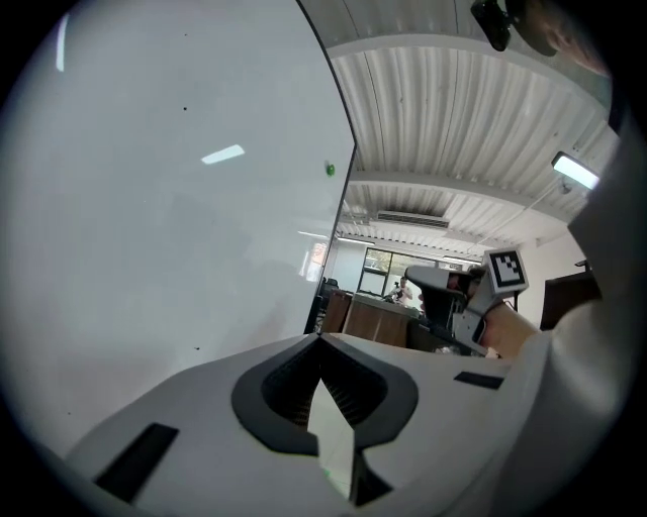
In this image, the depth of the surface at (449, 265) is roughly 4.13 meters.
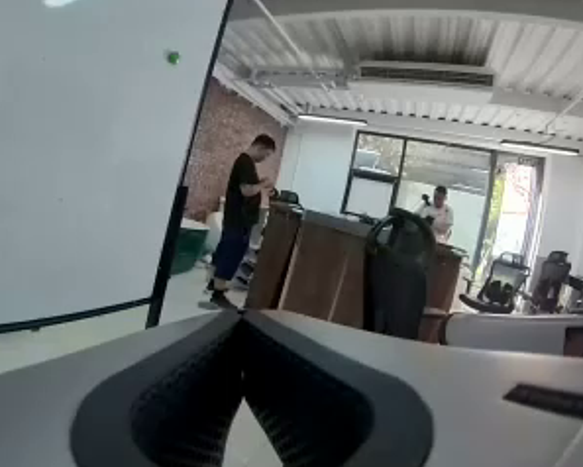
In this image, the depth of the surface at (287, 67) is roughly 3.75 meters.
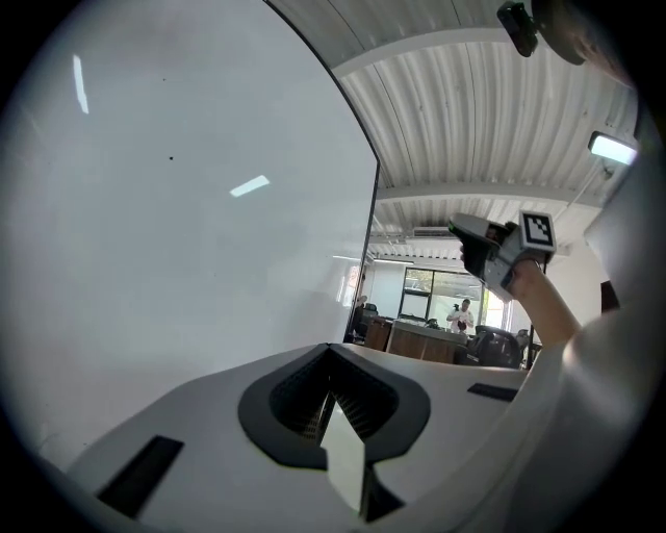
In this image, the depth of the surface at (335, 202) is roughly 0.30 meters.
